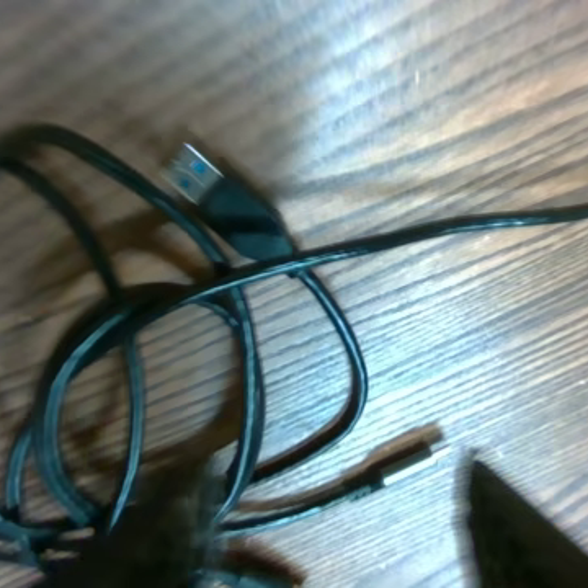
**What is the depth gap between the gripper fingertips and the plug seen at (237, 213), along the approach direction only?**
8 cm.

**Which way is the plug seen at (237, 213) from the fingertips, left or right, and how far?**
3 cm to the left.

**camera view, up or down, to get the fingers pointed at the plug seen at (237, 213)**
Up.

